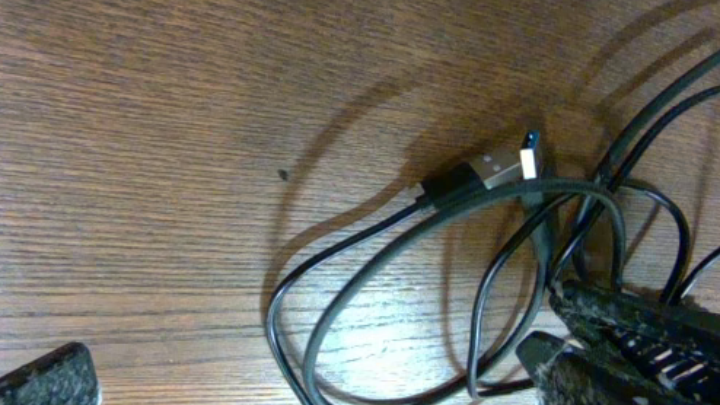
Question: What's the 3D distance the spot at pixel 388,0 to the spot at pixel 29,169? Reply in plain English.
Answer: 10.4 cm

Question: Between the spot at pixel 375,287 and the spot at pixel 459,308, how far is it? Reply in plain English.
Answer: Somewhere around 4.1 cm.

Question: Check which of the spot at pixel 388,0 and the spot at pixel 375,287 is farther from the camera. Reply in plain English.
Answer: It would be the spot at pixel 375,287.

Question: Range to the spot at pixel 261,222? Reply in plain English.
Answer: The spot at pixel 261,222 sits about 14.4 cm away.

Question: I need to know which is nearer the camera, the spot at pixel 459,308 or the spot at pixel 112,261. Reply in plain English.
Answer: It's the spot at pixel 112,261.

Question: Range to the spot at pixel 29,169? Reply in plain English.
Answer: It's roughly 11.5 cm from the lens.

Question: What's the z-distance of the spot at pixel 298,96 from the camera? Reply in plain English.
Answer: Looks like 13.2 cm.

